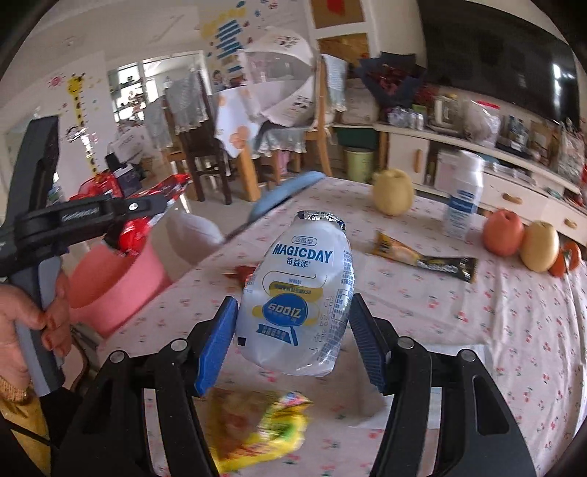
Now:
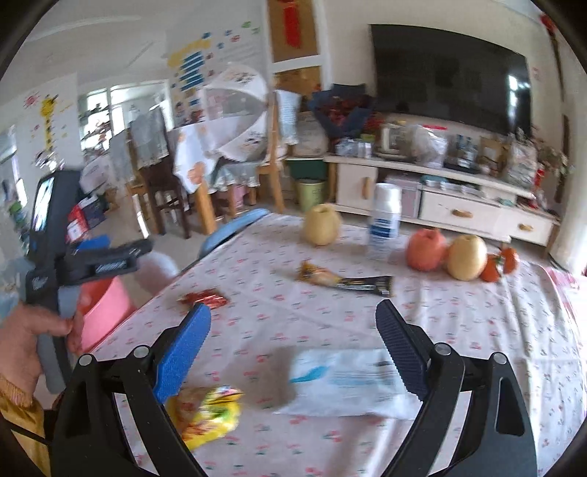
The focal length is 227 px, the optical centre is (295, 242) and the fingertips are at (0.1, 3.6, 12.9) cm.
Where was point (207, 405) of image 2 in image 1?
[266, 421]
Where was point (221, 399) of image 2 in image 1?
[283, 411]
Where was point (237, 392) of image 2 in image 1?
[305, 402]
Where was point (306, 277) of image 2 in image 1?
[382, 251]
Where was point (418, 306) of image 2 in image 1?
[499, 296]
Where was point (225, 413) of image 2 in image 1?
[289, 431]
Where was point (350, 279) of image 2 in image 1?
[430, 257]
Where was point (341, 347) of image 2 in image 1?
[426, 341]
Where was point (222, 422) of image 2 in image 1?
[284, 443]
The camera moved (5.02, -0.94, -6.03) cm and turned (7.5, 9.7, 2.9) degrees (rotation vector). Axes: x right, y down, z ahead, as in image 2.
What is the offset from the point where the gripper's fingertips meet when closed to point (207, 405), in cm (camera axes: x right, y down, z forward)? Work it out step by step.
Match in image 1: (266, 421)
Lens distortion: large, but it mostly cancels out here
Corrected for the turn = (266, 421) rotated by (-7.5, -9.7, -2.9) degrees = (231, 486)
Parallax in y = 486 - 405 = 81 px
Pixels from centre = 486 - 242 = 244 px
Depth = (focal length * move down - pixels from centre * move ahead) / parallax = (227 * (-0.94) - 244 * (-6.03)) / 81 = (-213.38 - (-1471.32)) / 81 = 1257.94 / 81 = 15.5 cm
Right of the camera: about -7.9 cm
Down from the camera: about 14.8 cm
From the fingertips = (right, down, depth) - fingertips = (-7.9, 14.8, 15.5) - (0.1, 3.6, 12.9) = (-8.0, 11.2, 2.6) cm
Between the fingers? no
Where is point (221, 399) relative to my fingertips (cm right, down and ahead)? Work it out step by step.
Match in image 1: (283, 411)
Lens distortion: large, but it mostly cancels out here
Corrected for the turn = (283, 411) rotated by (-7.5, -9.7, -2.9) degrees = (251, 469)
Parallax in y = 469 - 399 = 70 px
Pixels from centre = 469 - 242 = 227 px
Depth = (focal length * move down - pixels from centre * move ahead) / parallax = (227 * (-0.94) - 227 * (-6.03)) / 70 = (-213.38 - (-1368.81)) / 70 = 1155.43 / 70 = 16.5 cm
Right of the camera: about -6.9 cm
Down from the camera: about 14.5 cm
From the fingertips = (right, down, depth) - fingertips = (-6.9, 14.5, 16.5) - (0.1, 3.6, 12.9) = (-7.0, 10.9, 3.6) cm
Between the fingers? no
